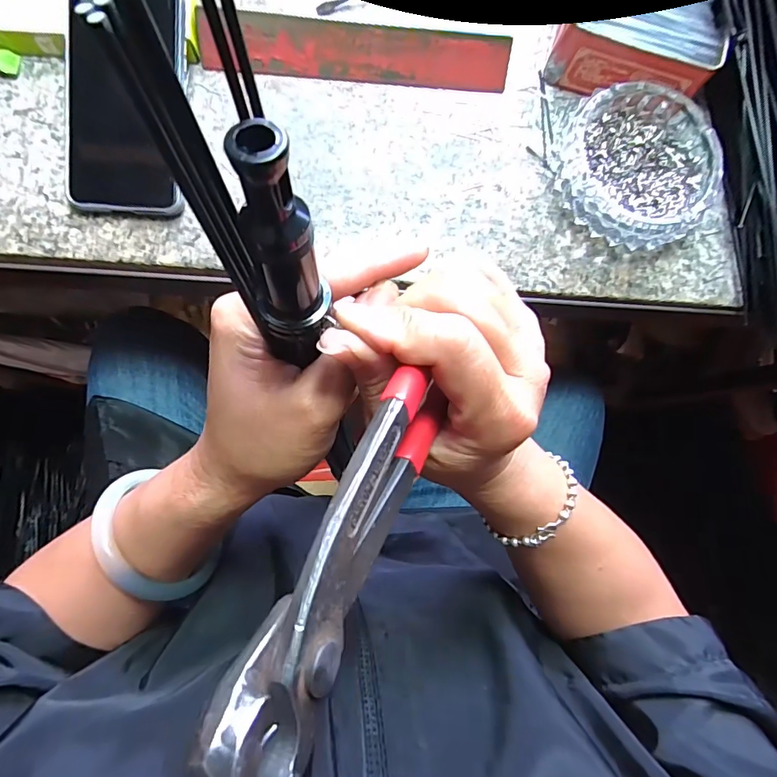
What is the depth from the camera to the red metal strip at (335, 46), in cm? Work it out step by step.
Edge pixels: (197, 36), (508, 66)
True span across the view ≈ 23.2 cm
Apparent span = sqrt((508 - 197)^2 + (66 - 36)^2) = 312 px
Focal length ≈ 450 px
Distance from the camera = focal length * true span / apparent span = 450 * 23.2 / 312 = 33.5 cm
